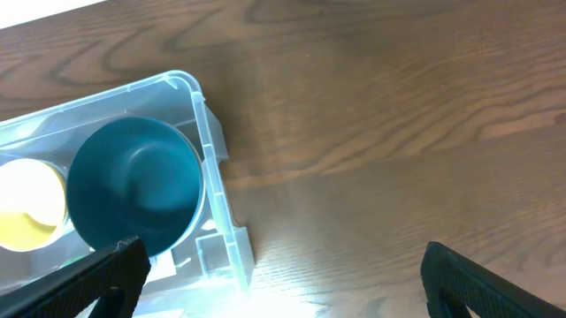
Input: What vertical jog, in the end effector's frame, puts the fingertips in line with the container at (199,279)? A rough figure will do. Answer in a sentence.
Output: Shift 26cm down to line up.
Input: Tell me how much farther the gripper must advance to line up with the container at (199,279). A rough figure will do. Answer in a sentence.
Output: It's 23cm.
Input: Would a 10cm advance of the TCP along its approach vector fall short of the blue bowl at (136,184)? Yes or no?
Output: Yes.
Input: What lateral offset separates the blue bowl at (136,184) from the gripper's fingertips? A rough figure will do. Tell me briefly.
Output: Something like 20cm left.
Input: What's the sideways correction so the jaws line up with the yellow plastic cup at (32,181)? A rough figure will do. Tell me briefly.
Output: For the yellow plastic cup at (32,181): 33cm left.
